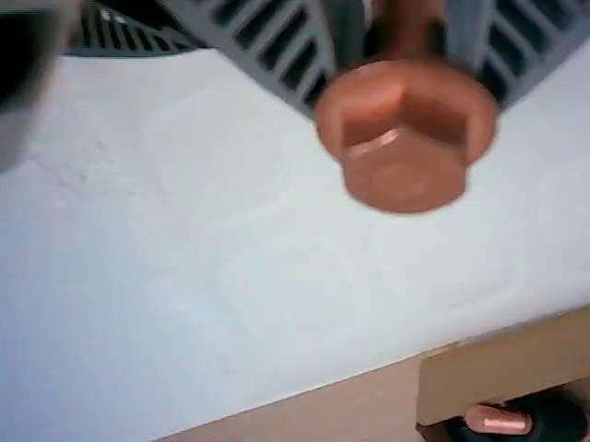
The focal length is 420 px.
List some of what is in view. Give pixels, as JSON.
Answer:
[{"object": "copper bolt", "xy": [406, 138]}]

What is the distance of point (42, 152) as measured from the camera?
12.65 inches
